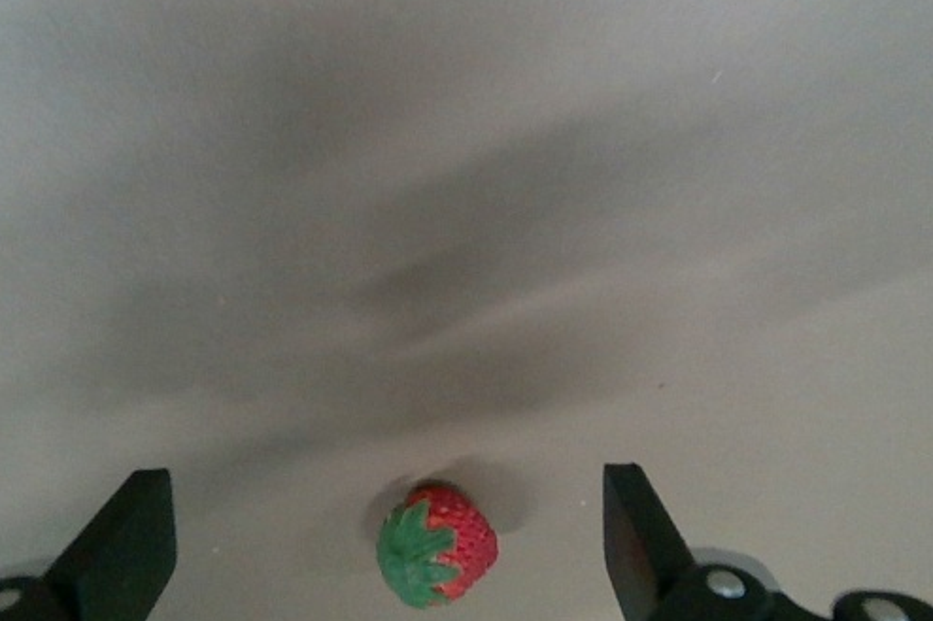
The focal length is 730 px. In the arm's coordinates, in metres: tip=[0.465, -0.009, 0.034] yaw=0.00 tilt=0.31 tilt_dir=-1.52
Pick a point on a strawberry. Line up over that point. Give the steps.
Strawberry: at (437, 546)
Spot straight below the gripper: (395, 364)
Offset right in the image ≈ 0.011 m
Offset up in the image ≈ -0.055 m
Image right, in the arm's axes = (cos(yaw), sin(yaw)) = (cos(0.00), sin(0.00)) = (1.000, 0.000)
Image up, in the arm's axes = (-sin(yaw), cos(yaw)) = (0.000, 1.000)
Move = offset right × image right + offset up × image up = 0.011 × (1.000, 0.000) + (-0.055) × (0.000, 1.000) = (0.011, -0.055) m
Target = tip + move = (0.465, -0.009) + (0.011, -0.055) = (0.476, -0.064) m
Length of the move = √(0.011² + (-0.055)²) = 0.056 m
Lined up already (within 0.02 m)? 0.056 ≥ 0.02, so no
